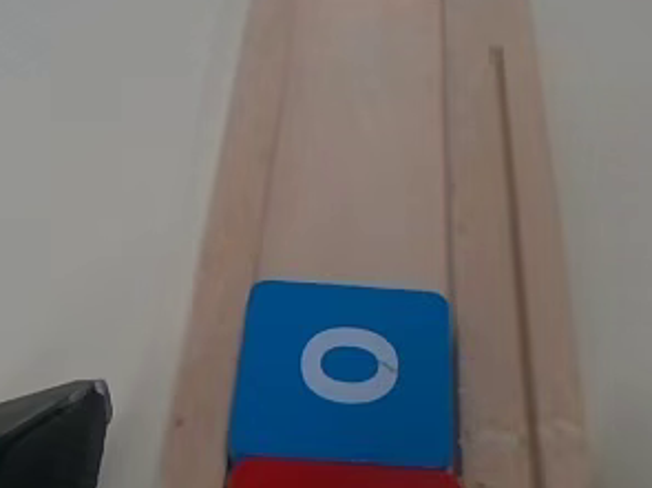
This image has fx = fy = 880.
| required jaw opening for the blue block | 3.1 cm |
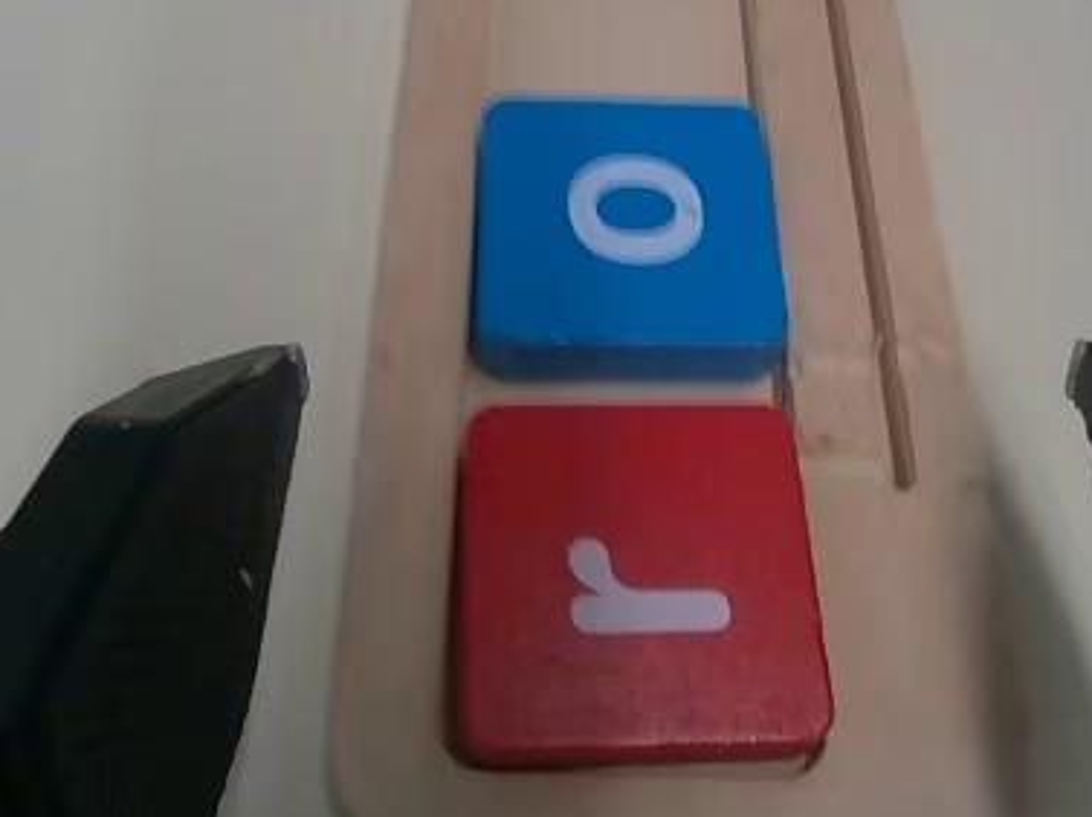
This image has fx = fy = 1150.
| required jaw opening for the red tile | 3.2 cm |
